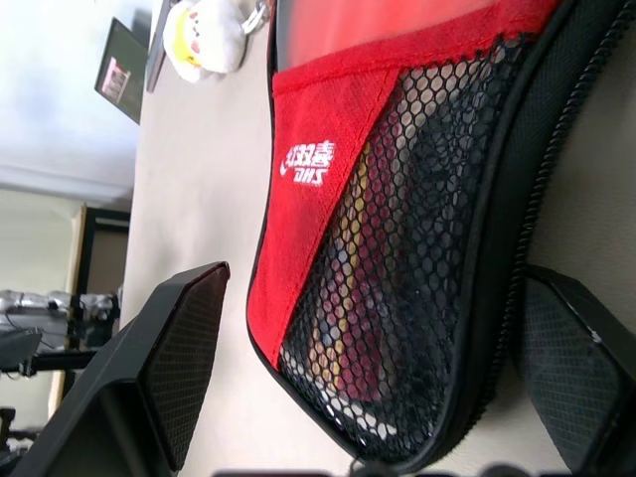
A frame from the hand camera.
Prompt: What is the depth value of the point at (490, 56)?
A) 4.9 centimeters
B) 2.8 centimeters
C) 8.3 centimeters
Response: C)

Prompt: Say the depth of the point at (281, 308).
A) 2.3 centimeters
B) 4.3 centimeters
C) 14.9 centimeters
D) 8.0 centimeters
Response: C)

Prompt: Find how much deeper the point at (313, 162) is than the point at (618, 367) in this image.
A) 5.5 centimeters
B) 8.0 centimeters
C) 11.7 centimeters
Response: B)

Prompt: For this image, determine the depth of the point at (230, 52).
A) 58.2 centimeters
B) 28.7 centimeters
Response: B)

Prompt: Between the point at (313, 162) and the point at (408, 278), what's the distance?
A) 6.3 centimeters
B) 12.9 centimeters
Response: A)

